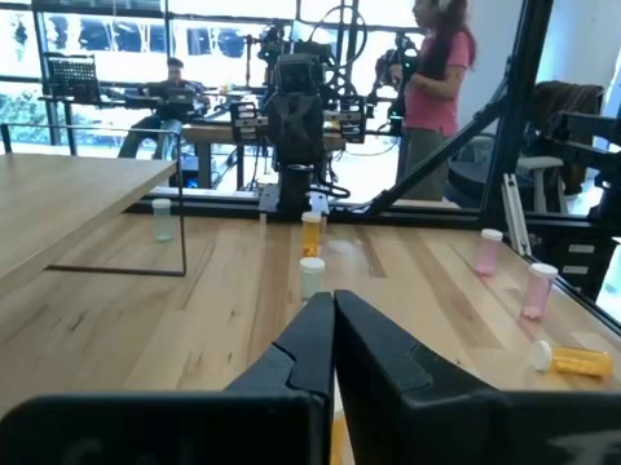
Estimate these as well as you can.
Seen from the camera, pixel 8,344 lies at a depth of 37.4 cm.
Seen from the camera, pixel 92,361 lies at a depth of 36.4 cm.
Seen from the camera, pixel 47,199 lies at a depth of 31.8 cm.
Seen from the camera, pixel 31,229 lies at a depth of 26.0 cm.
Seen from the camera, pixel 497,190 lies at a depth of 76.3 cm.
Seen from the camera, pixel 396,129 lies at a depth of 215.3 cm.
Between pixel 65,26 and pixel 396,129, the distance is 324.0 cm.
Taking depth into account, pixel 47,199 and pixel 31,229 are 6.9 cm apart.
